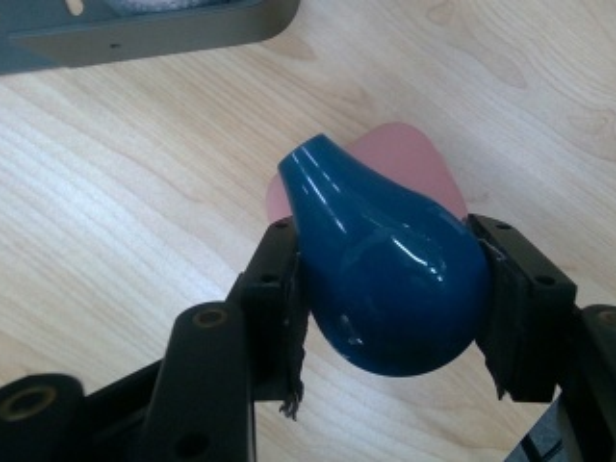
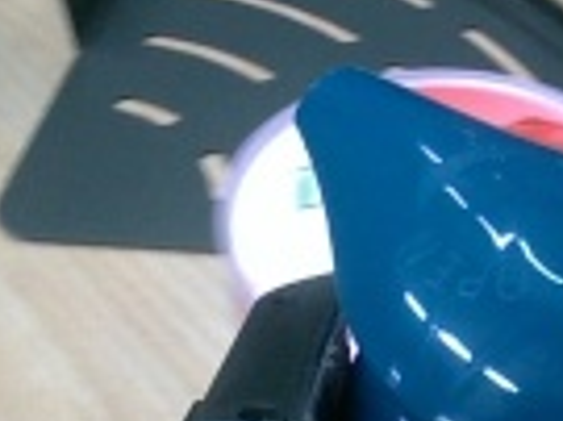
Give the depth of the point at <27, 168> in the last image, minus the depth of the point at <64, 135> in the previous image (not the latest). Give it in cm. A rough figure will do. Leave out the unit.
9

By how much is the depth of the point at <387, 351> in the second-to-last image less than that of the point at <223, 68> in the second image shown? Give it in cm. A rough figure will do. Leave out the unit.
26

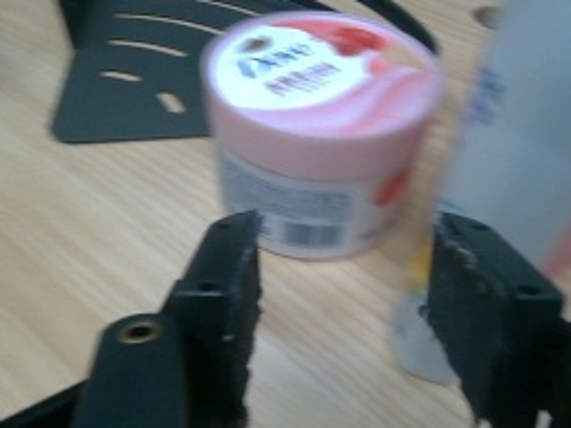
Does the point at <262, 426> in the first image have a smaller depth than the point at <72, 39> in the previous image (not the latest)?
yes

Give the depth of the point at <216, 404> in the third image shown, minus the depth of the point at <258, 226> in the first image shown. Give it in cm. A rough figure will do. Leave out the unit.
-14

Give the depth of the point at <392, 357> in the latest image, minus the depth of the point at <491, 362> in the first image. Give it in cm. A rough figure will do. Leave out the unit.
10

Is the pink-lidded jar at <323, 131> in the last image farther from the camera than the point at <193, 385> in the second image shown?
no

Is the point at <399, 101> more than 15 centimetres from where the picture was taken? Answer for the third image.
yes

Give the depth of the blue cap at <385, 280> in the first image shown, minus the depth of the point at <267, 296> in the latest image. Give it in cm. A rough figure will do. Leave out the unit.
-12

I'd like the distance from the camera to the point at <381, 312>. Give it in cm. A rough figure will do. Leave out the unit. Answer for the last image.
20

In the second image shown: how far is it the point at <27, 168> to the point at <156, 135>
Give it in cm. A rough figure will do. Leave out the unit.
4

